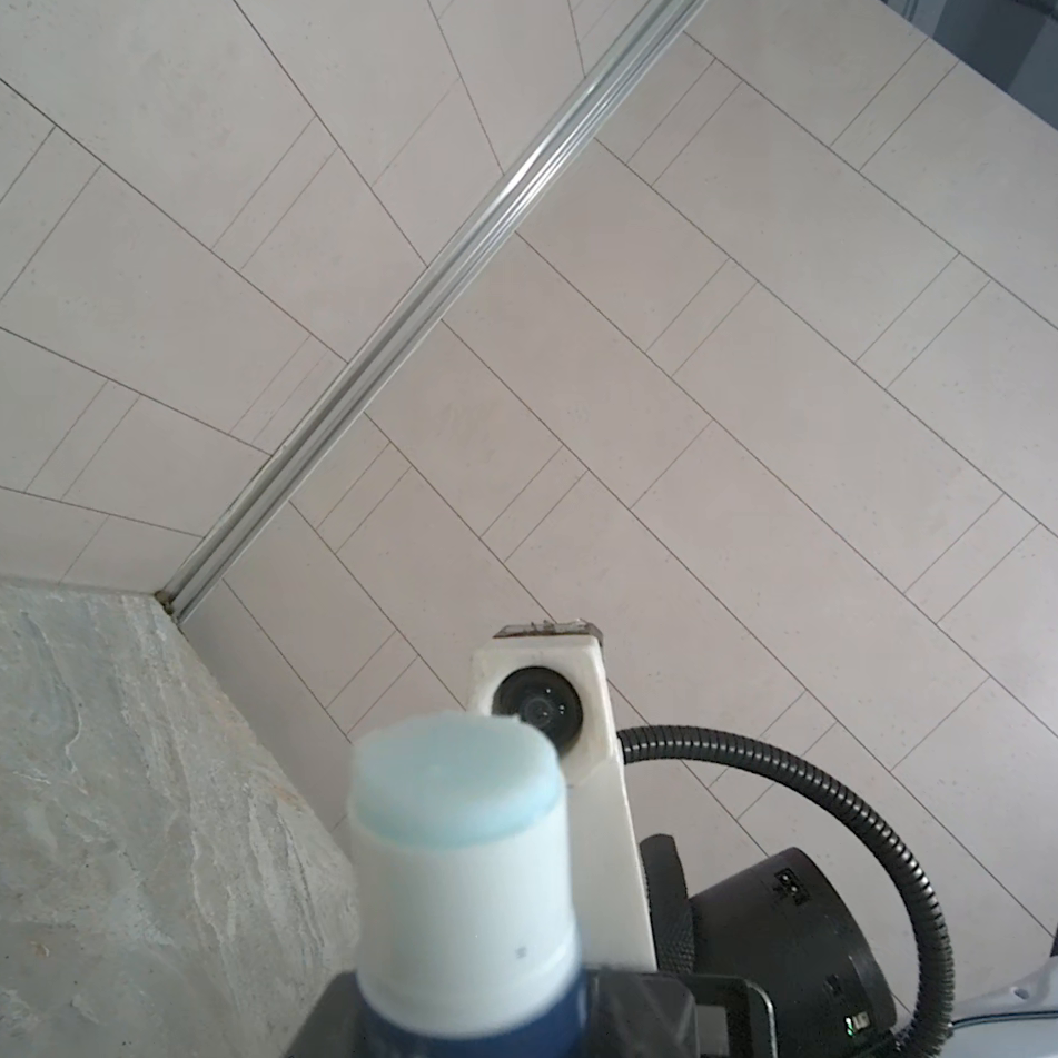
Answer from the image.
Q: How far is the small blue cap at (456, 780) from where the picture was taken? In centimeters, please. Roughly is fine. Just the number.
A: 7
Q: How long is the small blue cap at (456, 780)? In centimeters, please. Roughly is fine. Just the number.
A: 2
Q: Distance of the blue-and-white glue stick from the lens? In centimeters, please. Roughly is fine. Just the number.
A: 7
